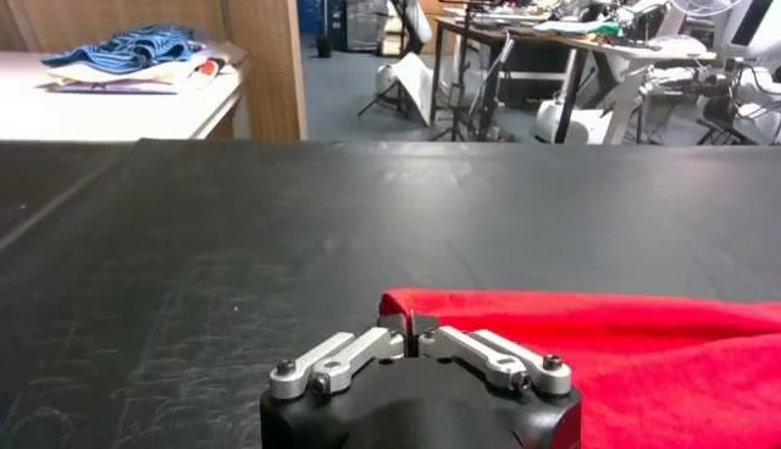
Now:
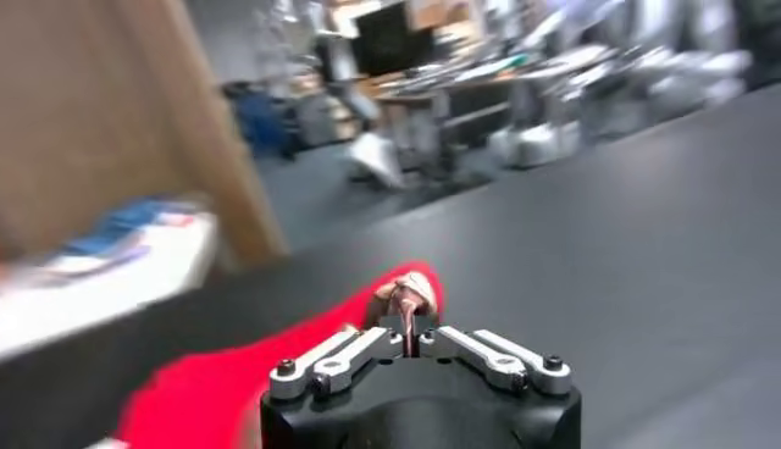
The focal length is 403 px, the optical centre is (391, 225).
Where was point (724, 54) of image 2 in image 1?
out of view
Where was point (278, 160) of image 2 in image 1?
[314, 52]
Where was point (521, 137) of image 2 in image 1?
[570, 115]
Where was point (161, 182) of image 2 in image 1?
[194, 22]
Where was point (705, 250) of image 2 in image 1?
out of view
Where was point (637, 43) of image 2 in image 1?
[740, 54]
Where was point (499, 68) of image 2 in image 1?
[584, 30]
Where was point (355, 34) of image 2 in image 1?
out of view
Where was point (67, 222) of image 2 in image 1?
[82, 30]
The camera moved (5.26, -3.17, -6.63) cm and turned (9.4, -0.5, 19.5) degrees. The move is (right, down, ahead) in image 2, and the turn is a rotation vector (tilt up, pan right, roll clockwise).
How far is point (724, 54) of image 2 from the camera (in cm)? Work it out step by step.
Match in image 1: out of view, so can't triangulate
Depth by eye ≈ 153.8 cm
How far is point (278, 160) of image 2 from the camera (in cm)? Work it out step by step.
Match in image 1: (314, 52)
Lens distortion: small
With the camera's turn undone = (314, 52) rotated by (-9.4, 0.5, -19.5) degrees = (281, 157)
Parallax in x = 281 - 278 = 3 px, too small to triangulate
Depth by eye ≈ 599.9 cm
